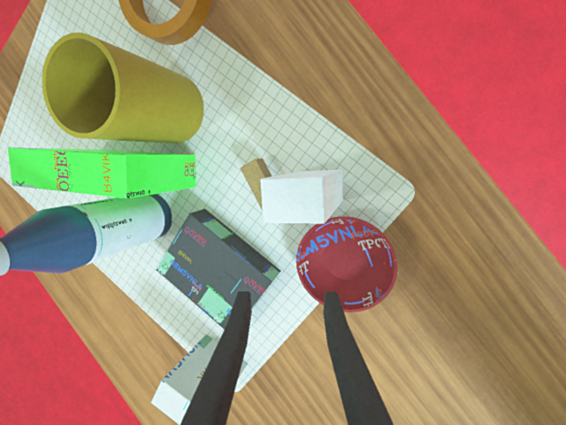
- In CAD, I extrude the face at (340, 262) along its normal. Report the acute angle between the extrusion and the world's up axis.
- Approx. 0°.
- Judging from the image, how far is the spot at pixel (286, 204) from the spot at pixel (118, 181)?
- Approx. 6.2 inches.
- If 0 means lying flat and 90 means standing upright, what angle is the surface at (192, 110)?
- Approx. 89°.
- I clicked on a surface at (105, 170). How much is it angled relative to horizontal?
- Approx. 0°.
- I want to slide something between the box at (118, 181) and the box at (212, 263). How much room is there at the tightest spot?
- Approx. 1.1 inches.
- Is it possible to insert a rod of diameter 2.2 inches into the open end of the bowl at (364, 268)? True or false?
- True.
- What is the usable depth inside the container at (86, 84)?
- Approx. 4.8 inches.
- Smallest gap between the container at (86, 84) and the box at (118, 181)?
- Approx. 0.5 inches.
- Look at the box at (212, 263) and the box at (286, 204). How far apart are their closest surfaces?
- Approx. 3.2 inches.
